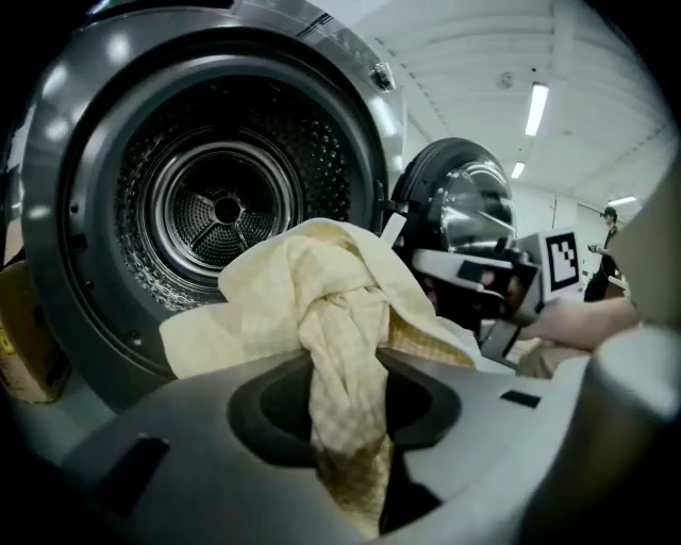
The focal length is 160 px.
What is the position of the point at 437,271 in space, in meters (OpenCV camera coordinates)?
(0.099, 0.001, 0.149)

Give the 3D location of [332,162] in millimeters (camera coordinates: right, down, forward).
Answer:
(-26, -329, 430)

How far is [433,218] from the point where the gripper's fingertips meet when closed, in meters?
0.280

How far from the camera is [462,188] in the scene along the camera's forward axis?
257mm

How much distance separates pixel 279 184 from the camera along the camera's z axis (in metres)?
0.570

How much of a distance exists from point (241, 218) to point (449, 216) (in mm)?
639

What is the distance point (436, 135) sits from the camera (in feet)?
7.831

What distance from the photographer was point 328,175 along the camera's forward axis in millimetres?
474

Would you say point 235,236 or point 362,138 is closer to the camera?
point 362,138

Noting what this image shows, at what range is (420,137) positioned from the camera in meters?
2.211

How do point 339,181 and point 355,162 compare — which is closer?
point 355,162

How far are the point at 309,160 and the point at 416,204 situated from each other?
1.366 ft

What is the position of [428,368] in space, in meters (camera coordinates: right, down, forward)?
(0.041, 0.046, 0.063)

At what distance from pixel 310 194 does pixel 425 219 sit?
46.5cm

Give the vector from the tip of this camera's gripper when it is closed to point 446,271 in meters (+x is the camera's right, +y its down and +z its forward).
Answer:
(0.097, -0.053, 0.034)

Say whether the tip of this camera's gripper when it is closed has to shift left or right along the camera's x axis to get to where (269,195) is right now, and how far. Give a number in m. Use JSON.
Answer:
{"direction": "left", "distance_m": 0.293}

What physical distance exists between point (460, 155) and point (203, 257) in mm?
793

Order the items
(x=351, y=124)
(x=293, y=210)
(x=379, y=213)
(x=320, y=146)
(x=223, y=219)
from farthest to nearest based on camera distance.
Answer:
(x=293, y=210), (x=223, y=219), (x=320, y=146), (x=379, y=213), (x=351, y=124)

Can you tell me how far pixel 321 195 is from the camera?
0.541 metres

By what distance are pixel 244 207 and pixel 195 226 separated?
18.6 cm

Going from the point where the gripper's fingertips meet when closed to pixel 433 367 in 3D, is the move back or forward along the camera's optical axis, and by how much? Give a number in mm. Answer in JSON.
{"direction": "back", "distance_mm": 48}

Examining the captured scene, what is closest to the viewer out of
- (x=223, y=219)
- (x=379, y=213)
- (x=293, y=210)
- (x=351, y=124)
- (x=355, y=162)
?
(x=351, y=124)

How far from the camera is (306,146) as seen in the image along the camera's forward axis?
43.9 cm

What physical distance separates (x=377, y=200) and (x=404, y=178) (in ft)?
0.229

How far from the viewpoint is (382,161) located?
0.269 m

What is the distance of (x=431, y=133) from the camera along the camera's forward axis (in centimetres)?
232.3

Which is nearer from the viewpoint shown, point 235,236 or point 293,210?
point 235,236
